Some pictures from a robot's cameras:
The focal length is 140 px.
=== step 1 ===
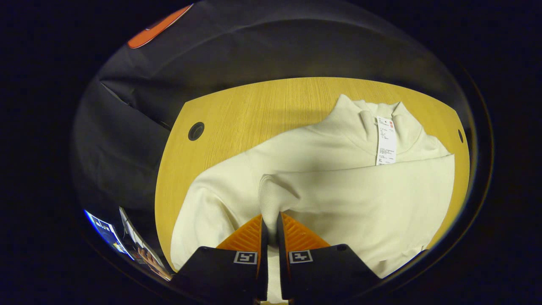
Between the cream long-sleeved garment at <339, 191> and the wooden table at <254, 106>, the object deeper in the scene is the wooden table.
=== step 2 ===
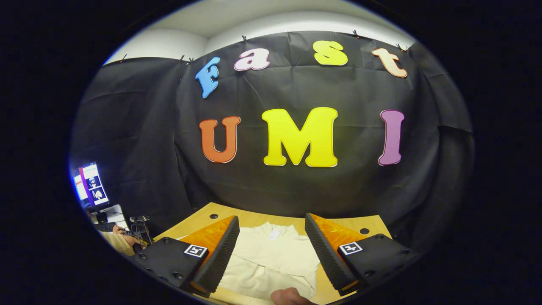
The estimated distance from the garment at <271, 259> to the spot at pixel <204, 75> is 1397 mm.
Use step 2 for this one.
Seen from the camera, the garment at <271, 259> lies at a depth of 397 mm.
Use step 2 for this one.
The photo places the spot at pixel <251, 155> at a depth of 778 mm.
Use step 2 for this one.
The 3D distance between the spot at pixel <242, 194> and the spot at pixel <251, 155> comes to 295 mm.
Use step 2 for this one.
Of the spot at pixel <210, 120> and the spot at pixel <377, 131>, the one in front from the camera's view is the spot at pixel <377, 131>.
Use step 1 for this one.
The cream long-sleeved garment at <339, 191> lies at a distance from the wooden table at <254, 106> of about 248 mm.
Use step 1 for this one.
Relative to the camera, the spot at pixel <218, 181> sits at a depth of 216 mm.
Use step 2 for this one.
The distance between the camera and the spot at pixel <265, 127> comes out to 731 mm.
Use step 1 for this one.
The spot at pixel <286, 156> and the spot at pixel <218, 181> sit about 125 mm from each other.
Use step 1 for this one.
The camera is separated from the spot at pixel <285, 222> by 123 mm.
